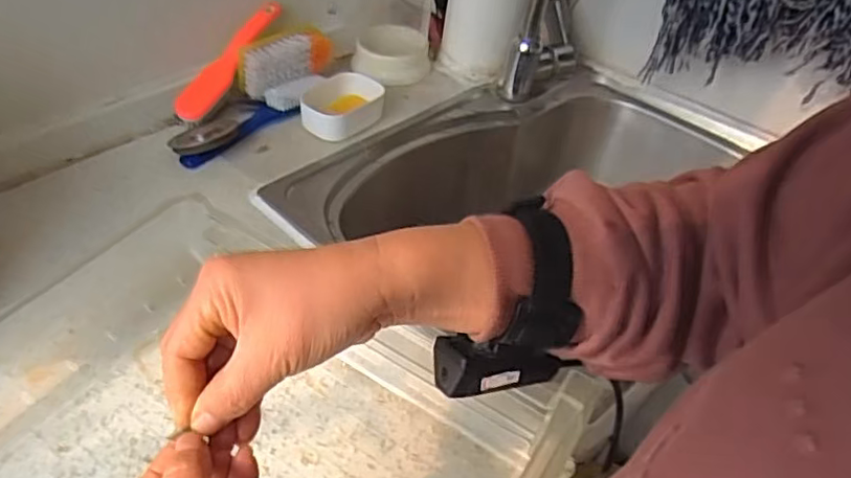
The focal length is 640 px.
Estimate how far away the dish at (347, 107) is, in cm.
80.1
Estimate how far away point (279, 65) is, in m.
0.80
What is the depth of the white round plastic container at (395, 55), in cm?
90.5
